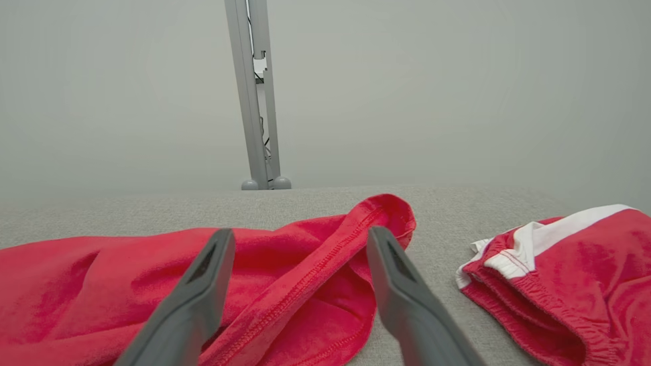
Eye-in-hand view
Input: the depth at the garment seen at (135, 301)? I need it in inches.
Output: I'd estimate 7 in.
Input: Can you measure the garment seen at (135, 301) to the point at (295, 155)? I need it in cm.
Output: Looks like 56 cm.
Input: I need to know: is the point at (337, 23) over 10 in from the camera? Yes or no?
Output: yes
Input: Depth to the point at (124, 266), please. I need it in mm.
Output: I'd estimate 184 mm.
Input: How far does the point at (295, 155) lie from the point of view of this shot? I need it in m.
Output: The point at (295, 155) sits about 0.72 m away.
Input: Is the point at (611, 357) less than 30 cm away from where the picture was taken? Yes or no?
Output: yes
